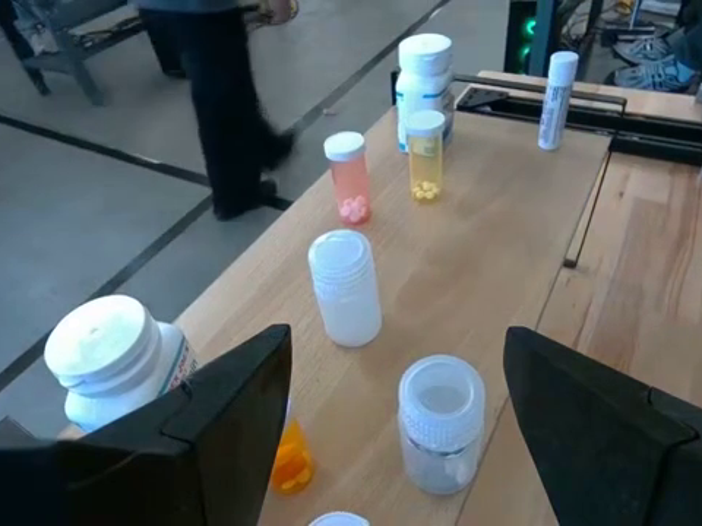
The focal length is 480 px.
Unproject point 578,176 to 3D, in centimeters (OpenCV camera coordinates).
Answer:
(17.2, -6.6, 35.2)

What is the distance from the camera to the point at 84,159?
259.0 centimetres

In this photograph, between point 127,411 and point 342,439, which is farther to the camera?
point 342,439

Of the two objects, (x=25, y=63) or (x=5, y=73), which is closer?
(x=25, y=63)

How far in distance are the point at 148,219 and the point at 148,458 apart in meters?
2.249

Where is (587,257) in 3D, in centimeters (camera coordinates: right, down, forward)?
(25.0, -0.5, 49.3)

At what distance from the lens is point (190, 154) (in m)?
2.491

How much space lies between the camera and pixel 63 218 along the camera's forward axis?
2.207 metres

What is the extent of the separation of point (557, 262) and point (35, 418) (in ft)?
5.455

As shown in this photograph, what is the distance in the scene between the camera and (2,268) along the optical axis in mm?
2006

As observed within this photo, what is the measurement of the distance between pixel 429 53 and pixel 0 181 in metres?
2.902

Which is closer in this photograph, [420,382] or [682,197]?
[420,382]

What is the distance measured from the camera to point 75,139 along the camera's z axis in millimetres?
2793

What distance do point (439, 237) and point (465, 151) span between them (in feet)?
0.360

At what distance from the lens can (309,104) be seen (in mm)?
2738

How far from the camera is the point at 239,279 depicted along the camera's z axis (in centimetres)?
31.9

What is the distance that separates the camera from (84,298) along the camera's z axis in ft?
5.923
